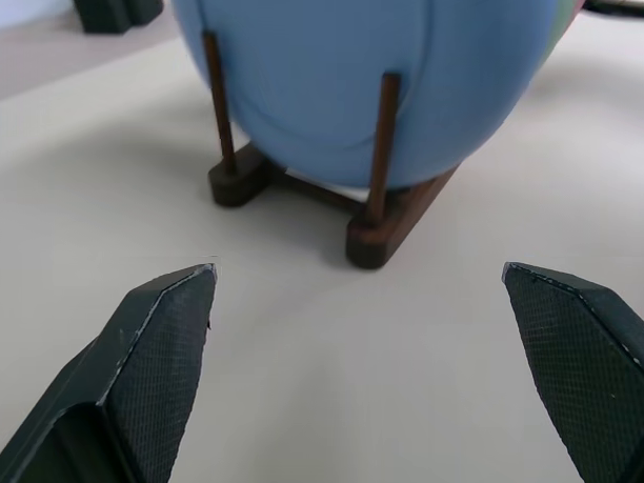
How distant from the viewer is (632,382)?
0.060 meters

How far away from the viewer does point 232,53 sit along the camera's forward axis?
19.7 cm

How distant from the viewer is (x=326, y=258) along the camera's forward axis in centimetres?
22.3

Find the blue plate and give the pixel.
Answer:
[343,73]

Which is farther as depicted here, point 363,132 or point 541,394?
point 363,132

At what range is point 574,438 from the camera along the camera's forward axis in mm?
75

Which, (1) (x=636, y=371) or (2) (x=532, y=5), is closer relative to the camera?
(1) (x=636, y=371)

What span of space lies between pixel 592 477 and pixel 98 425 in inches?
3.13

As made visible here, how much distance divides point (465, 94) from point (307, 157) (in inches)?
3.52

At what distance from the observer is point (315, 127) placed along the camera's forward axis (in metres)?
0.204

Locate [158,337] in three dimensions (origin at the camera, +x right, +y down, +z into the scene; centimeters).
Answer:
(-2.8, 1.6, 7.0)

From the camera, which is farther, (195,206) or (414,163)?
(195,206)

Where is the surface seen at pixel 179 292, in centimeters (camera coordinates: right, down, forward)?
(-2.8, 1.0, 8.1)

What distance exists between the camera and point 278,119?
0.696 feet

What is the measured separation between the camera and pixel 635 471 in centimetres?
6.1

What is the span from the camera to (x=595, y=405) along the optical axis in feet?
0.226

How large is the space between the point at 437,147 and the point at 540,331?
11.7 centimetres

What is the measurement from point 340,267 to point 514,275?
4.95 inches
